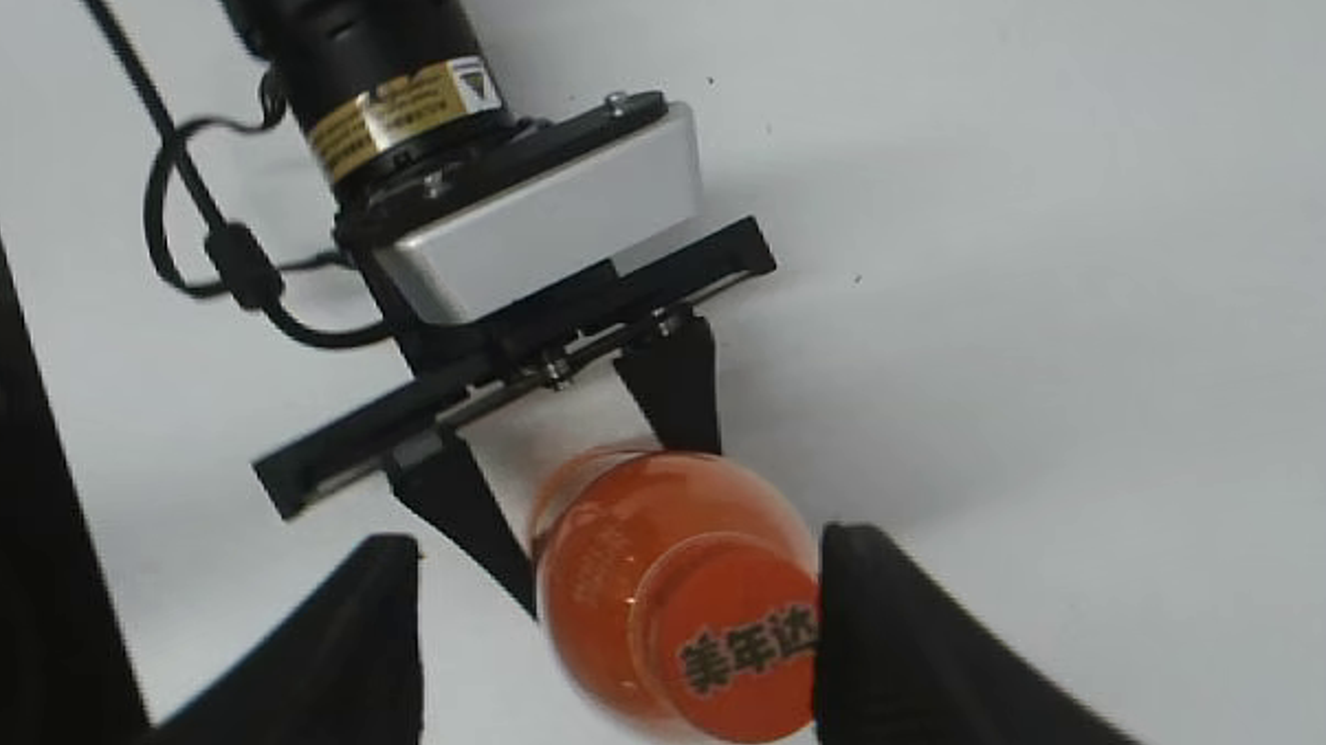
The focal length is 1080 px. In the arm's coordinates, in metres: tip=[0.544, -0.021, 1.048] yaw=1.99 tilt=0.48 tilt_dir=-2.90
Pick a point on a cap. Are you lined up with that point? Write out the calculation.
Cap: at (735, 642)
Spot straight below the gripper: (579, 543)
Gap right in the image ≈ 0.020 m
Gap up in the image ≈ -0.010 m
Image right, in the arm's axes = (cos(yaw), sin(yaw)) = (cos(1.99), sin(1.99)) = (-0.407, 0.913)
Image up, in the arm's axes = (-sin(yaw), cos(yaw)) = (-0.913, -0.407)
Move = gap right × image right + gap up × image up = 0.020 × (-0.407, 0.913) + (-0.010) × (-0.913, -0.407) = (0.001, 0.022) m
Target = tip + move = (0.544, -0.021) + (0.001, 0.022) = (0.545, 0.001) m
Distance to move = √(0.001² + 0.022²) = 0.022 m
Lined up (within 0.02 m)? 0.022 ≥ 0.02, so no
